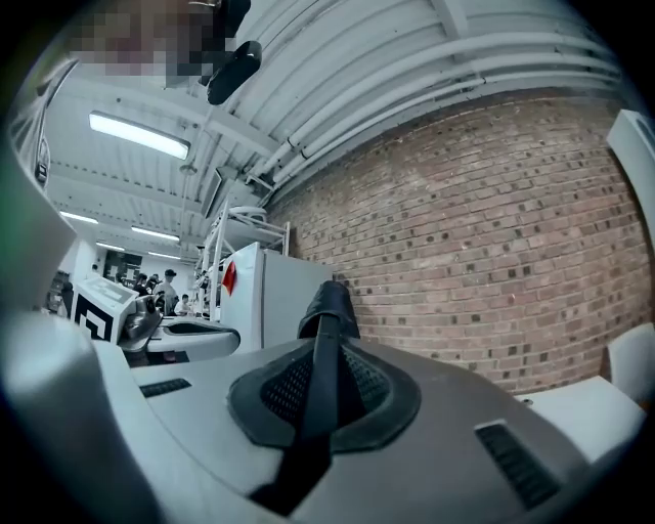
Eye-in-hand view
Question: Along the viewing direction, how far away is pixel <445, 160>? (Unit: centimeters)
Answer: 71.0 centimeters

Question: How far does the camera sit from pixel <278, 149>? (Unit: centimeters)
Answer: 118.6 centimeters

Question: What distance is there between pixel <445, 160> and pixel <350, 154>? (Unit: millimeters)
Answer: 822 millimeters

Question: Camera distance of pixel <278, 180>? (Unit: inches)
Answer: 60.4 inches

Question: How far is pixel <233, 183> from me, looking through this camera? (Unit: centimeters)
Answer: 164.9 centimeters

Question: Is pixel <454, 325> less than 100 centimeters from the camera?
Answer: yep

